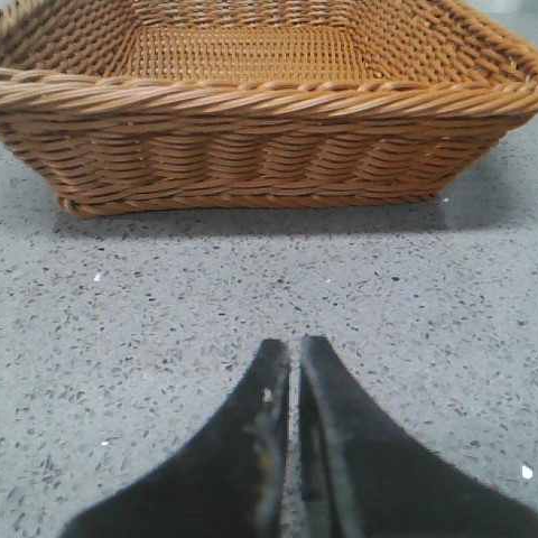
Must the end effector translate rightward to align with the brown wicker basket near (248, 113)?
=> no
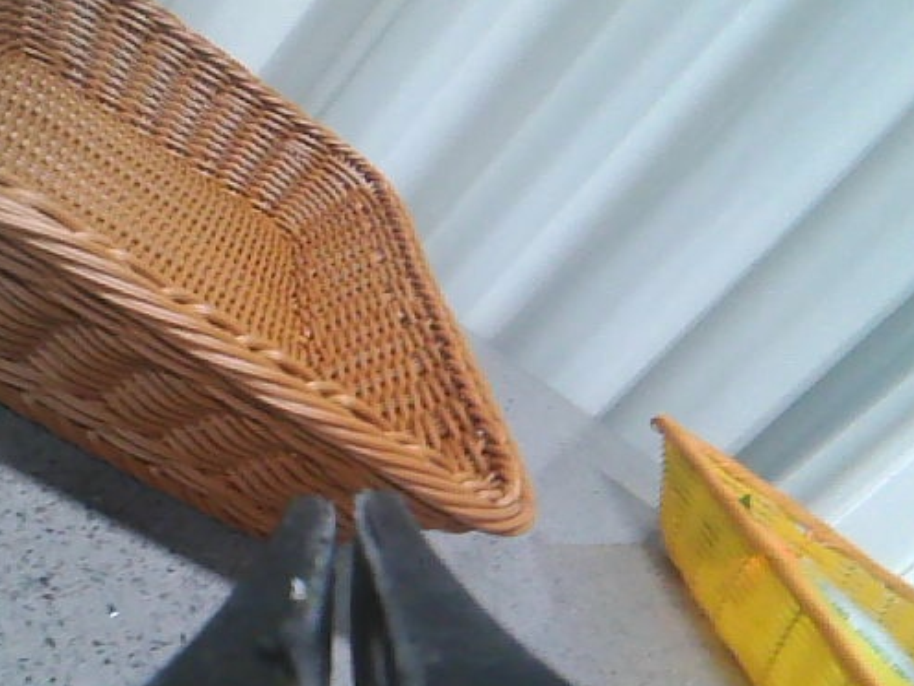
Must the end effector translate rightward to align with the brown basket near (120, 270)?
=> no
